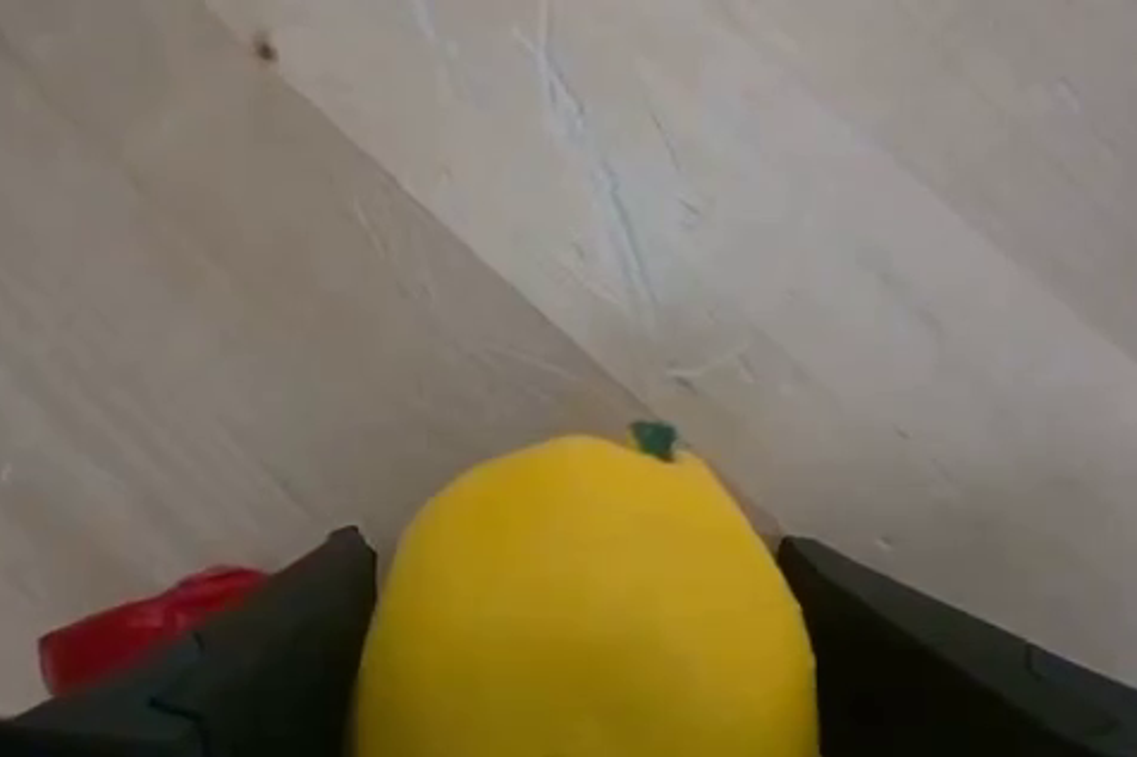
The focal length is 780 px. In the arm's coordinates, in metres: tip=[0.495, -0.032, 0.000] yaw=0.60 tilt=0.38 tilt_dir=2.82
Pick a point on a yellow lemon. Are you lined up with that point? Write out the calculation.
Yellow lemon: pixel (579, 645)
Going straight down, the gripper lands at: (592, 565)
Error right in the image ≈ 0.004 m
Error up in the image ≈ 0.000 m
Image right, in the arm's axes = (cos(yaw), sin(yaw)) = (cos(0.60), sin(0.60)) = (0.825, 0.565)
Image up, in the arm's axes = (-sin(yaw), cos(yaw)) = (-0.565, 0.825)
Move = error right × image right + error up × image up = 0.004 × (0.825, 0.565) + 0.000 × (-0.565, 0.825) = (0.003, 0.002) m
New position = tip + move = (0.495, -0.032) + (0.003, 0.002) = (0.498, -0.030) m
Length of the move = √(0.003² + 0.002²) = 0.004 m
Lined up (within 0.02 m)? 0.004 < 0.02, so yes
